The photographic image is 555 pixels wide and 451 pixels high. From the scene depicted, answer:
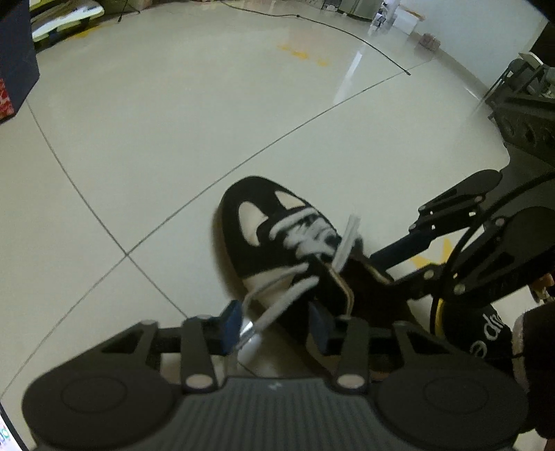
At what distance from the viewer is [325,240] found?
0.196 metres

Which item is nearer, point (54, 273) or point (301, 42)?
point (54, 273)

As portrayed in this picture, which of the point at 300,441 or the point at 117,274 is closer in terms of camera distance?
the point at 300,441

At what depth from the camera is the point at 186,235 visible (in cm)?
24.7

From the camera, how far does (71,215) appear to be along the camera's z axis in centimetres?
22.0

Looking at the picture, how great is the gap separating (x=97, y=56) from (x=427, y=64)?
5.955 feet

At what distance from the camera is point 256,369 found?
0.673 ft

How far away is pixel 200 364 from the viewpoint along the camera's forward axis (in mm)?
66

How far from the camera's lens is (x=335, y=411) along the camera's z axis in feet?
0.156

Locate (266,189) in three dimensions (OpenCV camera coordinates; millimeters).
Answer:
(-7, -51, 240)

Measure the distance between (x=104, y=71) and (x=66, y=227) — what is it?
379 mm

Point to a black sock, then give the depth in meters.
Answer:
(485,340), 0.215 meters

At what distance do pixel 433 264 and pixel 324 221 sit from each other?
95 millimetres

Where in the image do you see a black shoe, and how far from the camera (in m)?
[278,229], 0.204 m

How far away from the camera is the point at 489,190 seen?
153 mm

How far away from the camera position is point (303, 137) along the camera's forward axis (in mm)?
363

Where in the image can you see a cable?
[347,31]

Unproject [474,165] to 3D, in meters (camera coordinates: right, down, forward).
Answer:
(0.568, -0.224, 0.549)

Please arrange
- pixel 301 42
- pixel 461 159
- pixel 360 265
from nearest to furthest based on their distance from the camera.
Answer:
pixel 360 265
pixel 461 159
pixel 301 42

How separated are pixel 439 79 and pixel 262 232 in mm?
1556
